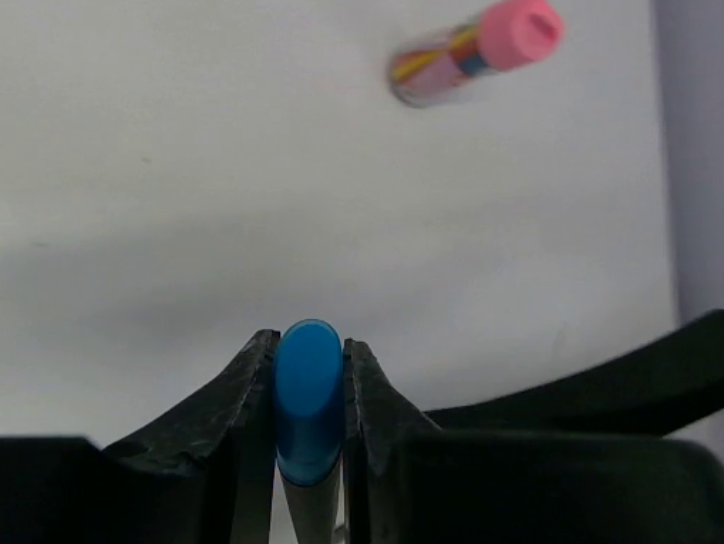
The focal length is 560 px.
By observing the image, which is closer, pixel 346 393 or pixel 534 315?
pixel 346 393

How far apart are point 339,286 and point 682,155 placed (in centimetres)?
52.7

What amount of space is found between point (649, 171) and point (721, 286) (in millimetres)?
179

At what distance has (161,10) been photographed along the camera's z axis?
0.33m

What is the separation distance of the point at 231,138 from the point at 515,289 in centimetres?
29.8

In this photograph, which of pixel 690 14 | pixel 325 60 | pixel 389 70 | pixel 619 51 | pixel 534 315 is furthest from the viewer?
pixel 690 14

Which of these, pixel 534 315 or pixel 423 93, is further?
pixel 534 315

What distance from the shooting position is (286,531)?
0.10 meters

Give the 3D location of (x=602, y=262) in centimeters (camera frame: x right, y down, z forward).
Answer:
(25.5, -0.9, 60.4)

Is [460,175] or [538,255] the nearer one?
[460,175]

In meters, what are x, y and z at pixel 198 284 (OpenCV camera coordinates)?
(-0.103, 0.008, 0.349)

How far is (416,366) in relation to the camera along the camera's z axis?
0.46 meters

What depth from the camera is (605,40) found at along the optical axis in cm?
60.3

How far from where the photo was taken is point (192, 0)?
34.5cm

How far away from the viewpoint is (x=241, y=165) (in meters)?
0.36

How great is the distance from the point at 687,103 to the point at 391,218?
0.47m

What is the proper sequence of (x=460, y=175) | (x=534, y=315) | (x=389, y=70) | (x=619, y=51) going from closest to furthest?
(x=389, y=70) → (x=460, y=175) → (x=534, y=315) → (x=619, y=51)

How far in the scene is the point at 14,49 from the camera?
289 mm

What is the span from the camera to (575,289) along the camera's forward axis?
1.893 feet

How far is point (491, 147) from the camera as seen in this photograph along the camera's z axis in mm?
503

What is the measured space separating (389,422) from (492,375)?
440mm

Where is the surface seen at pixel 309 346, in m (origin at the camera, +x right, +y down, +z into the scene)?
(-0.011, 0.016, 0.118)

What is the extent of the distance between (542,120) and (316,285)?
0.29 m
